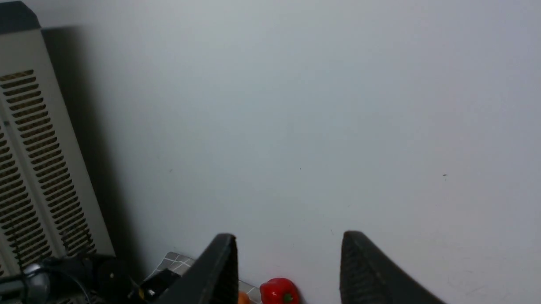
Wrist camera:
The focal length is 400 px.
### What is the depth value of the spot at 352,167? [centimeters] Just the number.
47.8

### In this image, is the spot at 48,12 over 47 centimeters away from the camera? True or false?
true

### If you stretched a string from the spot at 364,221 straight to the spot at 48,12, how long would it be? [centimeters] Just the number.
66.2

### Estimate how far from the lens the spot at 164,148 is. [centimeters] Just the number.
69.4

